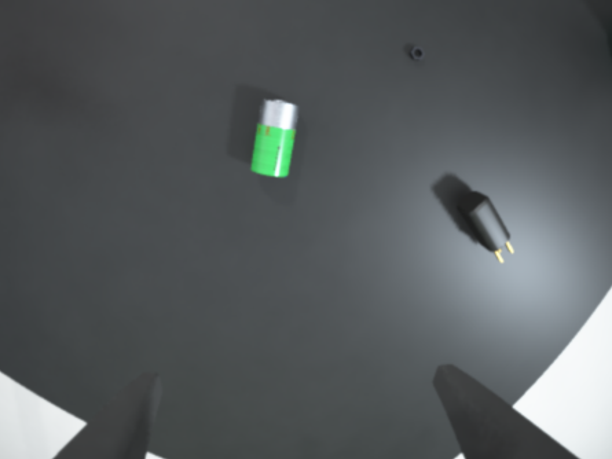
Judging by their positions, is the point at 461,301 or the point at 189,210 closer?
the point at 189,210

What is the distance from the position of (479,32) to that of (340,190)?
17.5 cm

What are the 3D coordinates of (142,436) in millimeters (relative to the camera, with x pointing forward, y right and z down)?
(94, -49, 63)

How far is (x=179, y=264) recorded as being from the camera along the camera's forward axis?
292 millimetres

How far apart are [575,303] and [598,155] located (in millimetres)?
166

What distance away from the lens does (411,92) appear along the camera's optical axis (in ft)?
0.874

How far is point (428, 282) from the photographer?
12.61 inches

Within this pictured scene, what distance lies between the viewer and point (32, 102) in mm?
234

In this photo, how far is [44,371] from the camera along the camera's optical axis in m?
0.317

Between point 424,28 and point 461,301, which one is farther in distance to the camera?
point 461,301

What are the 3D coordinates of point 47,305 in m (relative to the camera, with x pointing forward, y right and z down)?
(0.292, -0.244, 0.071)

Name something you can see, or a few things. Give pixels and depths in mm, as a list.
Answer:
- battery (274,138): 243 mm
- nut (420,51): 254 mm
- charger (484,221): 274 mm

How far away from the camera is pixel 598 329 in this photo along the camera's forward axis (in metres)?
1.333

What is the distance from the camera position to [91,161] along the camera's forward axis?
25.7 centimetres

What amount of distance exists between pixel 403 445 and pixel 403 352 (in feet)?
0.503

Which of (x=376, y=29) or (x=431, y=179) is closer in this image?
(x=376, y=29)

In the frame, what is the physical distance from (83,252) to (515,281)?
40.0 centimetres

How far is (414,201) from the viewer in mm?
295
